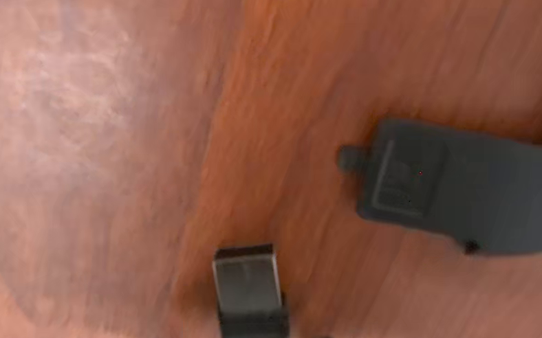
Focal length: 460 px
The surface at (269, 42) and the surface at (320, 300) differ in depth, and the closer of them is the surface at (269, 42).
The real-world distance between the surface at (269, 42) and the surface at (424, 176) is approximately 3.5cm.
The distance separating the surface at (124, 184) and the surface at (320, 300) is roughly 4.6cm.
